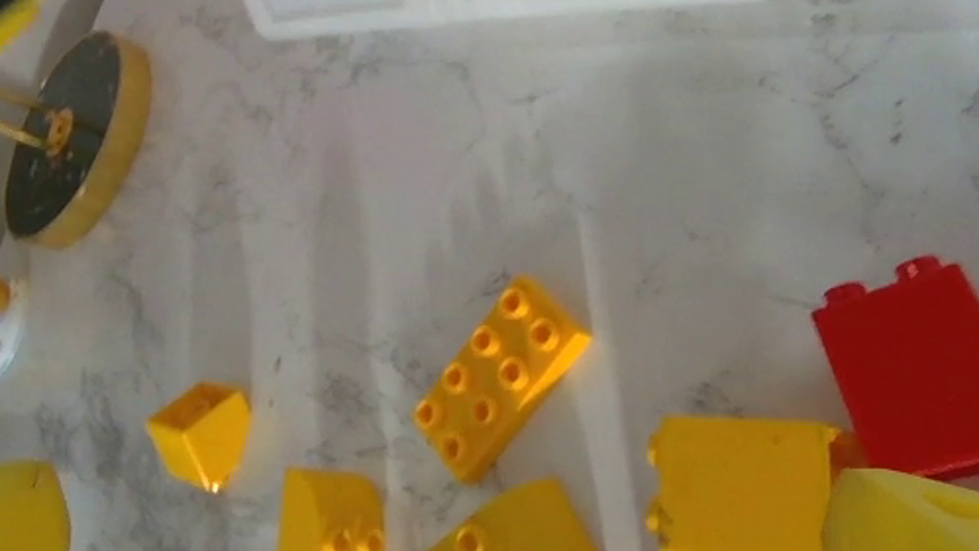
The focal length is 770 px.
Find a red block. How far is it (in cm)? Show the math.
Location: (940, 406)
Opposite edges: (896, 279), (969, 474)
Size in the image = sqrt((969 - 896)^2 + (474 - 279)^2) = 208 px
Real size: about 4.0 cm
Depth = focal length * real size / size in the image = 770 * 4.0 / 208 = 14.8 cm
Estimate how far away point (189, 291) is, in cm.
39.8
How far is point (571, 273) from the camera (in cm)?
25.6
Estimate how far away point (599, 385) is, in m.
0.237
